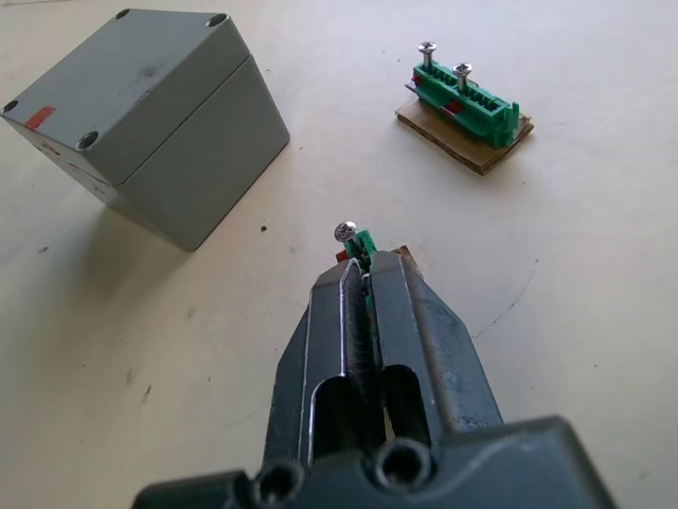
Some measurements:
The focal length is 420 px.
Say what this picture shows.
It shows a gripper over a pale surface with a grey box and two green plastic parts holding screws.
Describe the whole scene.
A dark gripper reaches in from the bottom of the view over a pale, slightly marked surface, with a green part and a screw just visible beyond its jaw tips. A grey box with a lid sits at the upper left. At the upper right, a green plastic part with two screws standing in it rests on a small brown board.
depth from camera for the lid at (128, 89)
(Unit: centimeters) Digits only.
13.2
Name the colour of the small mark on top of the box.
Red
